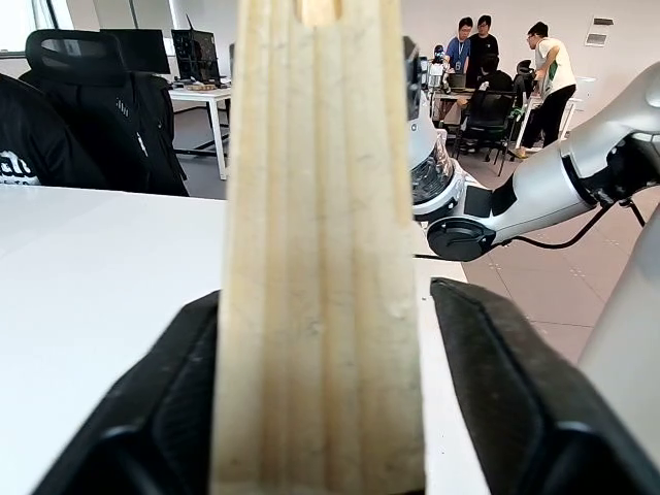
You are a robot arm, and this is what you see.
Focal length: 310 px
Let me know the depth of point x=554, y=161. Round it. Answer: 31cm
Tell me how far into the scene point x=607, y=124 sits, measured from the camera. Round it. Answer: 27cm
Give the depth of the leg near x=321, y=259 relative to the camera. Round it. Answer: 7cm
Let me know the depth of point x=143, y=92. Round it. Answer: 97cm
